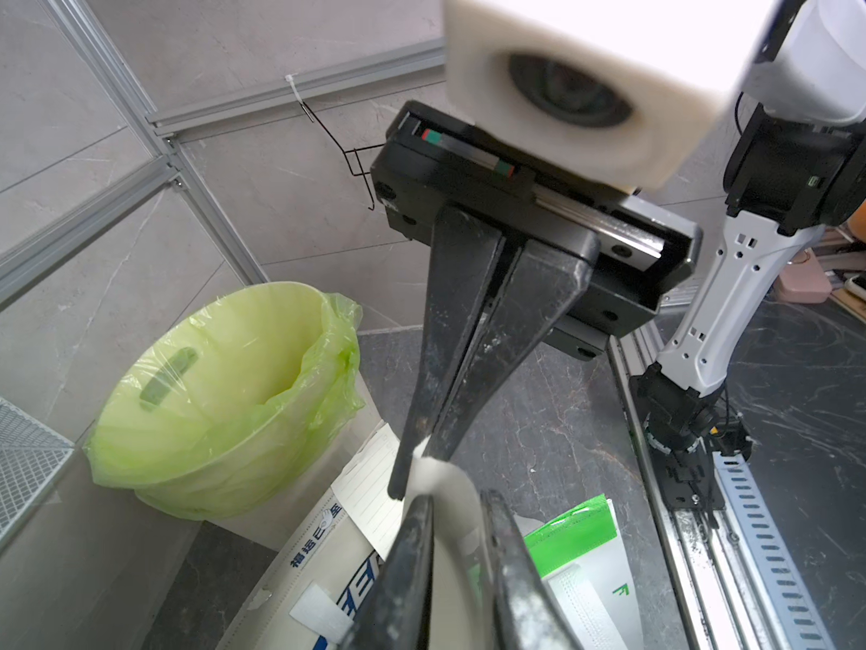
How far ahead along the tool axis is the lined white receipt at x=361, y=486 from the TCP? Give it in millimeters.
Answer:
162
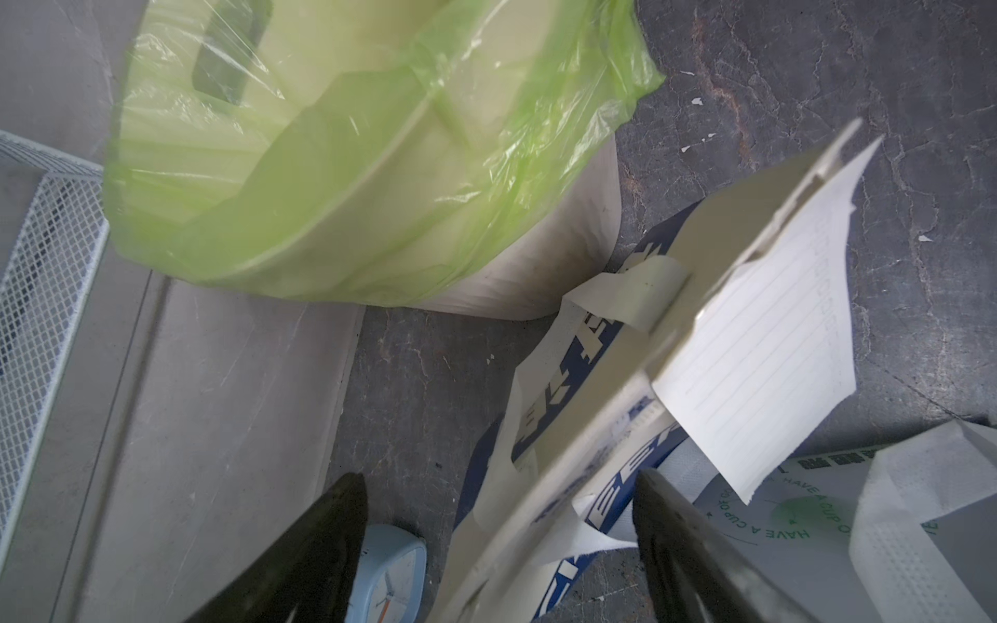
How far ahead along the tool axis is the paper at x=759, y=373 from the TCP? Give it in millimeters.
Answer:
27
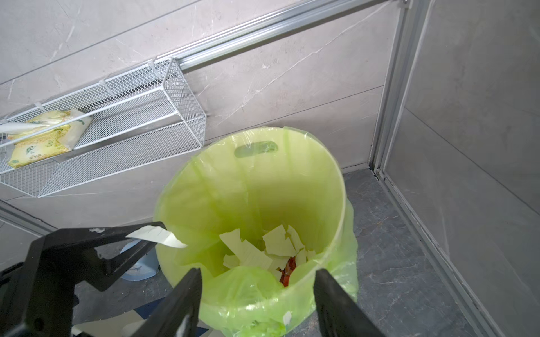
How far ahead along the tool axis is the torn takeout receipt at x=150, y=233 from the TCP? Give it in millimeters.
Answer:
66
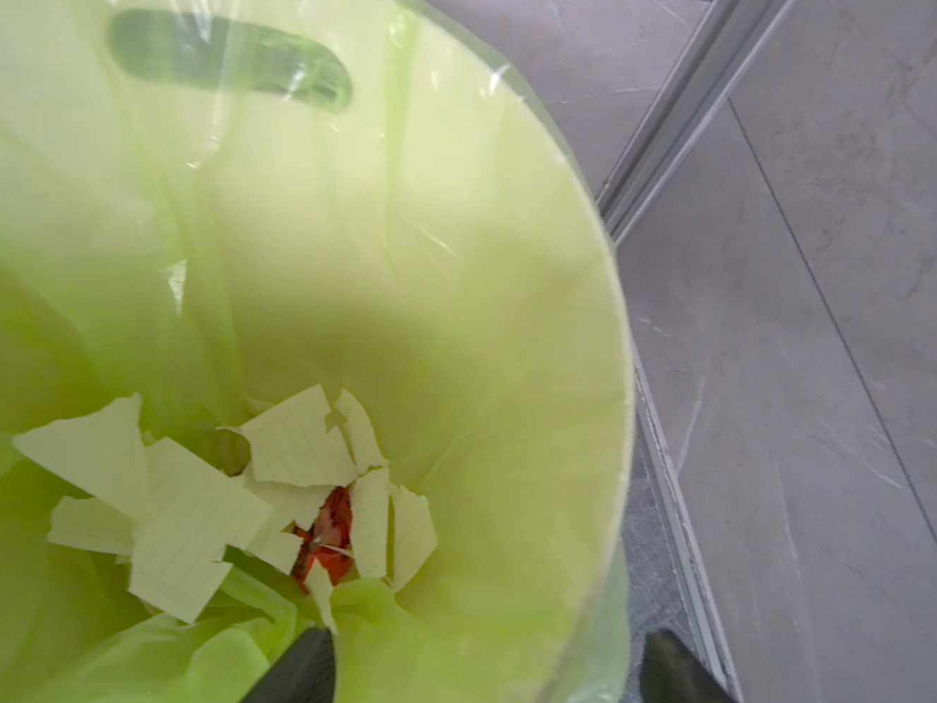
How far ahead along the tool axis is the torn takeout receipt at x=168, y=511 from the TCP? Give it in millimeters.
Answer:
137
